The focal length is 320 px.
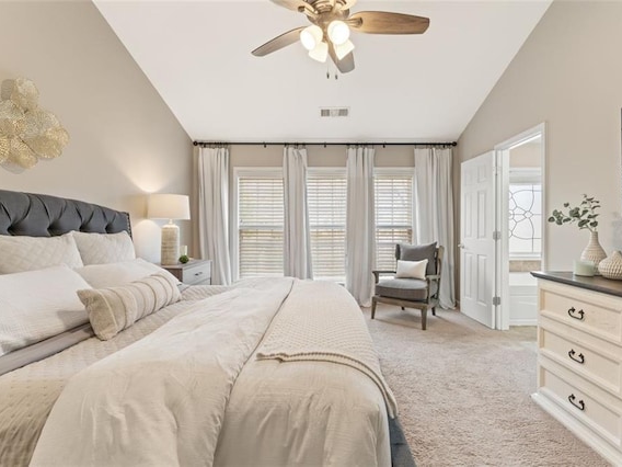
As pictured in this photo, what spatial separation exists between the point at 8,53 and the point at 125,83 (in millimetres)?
1196

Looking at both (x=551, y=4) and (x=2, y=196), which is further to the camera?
(x=551, y=4)

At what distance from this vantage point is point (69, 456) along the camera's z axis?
2.78 ft

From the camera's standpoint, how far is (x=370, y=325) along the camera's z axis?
12.2ft

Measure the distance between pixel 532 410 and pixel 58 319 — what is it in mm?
2736

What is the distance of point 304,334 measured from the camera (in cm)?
130

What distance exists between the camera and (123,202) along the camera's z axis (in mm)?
3260

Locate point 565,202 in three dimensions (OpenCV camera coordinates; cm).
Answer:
(215, -26, 255)

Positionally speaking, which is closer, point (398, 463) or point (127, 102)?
point (398, 463)

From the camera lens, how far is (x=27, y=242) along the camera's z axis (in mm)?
1844

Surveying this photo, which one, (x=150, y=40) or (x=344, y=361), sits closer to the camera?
(x=344, y=361)

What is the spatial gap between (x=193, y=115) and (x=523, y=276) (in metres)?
4.99

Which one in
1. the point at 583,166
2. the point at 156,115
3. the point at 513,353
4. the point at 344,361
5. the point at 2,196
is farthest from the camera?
the point at 156,115

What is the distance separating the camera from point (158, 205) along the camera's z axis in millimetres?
3422

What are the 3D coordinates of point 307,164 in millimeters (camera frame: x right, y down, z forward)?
(-44, -1011, 4672)

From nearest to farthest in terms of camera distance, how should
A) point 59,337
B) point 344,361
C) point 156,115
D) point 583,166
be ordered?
point 344,361
point 59,337
point 583,166
point 156,115

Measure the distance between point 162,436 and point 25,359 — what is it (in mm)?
739

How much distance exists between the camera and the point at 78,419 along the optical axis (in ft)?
2.92

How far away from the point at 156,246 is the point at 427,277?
3.24m

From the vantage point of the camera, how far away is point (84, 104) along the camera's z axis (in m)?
2.73

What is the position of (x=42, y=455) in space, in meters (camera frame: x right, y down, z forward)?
(-0.70, 0.58, 0.86)

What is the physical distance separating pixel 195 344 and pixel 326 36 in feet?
6.46

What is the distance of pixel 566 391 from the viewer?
6.04 feet
